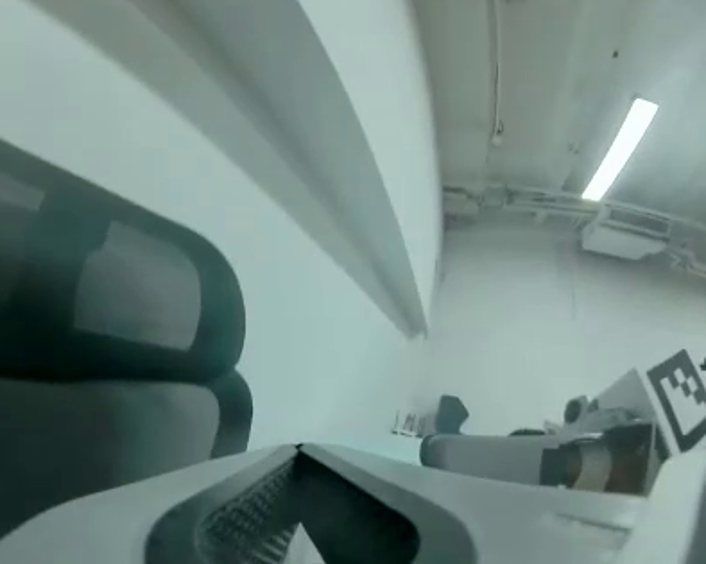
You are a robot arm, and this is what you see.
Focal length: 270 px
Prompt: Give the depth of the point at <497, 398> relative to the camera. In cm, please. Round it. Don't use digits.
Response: two hundred ninety-eight centimetres

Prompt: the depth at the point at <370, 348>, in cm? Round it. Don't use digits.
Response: one hundred thirty-five centimetres

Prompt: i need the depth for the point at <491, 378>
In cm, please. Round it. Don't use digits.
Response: three hundred nine centimetres

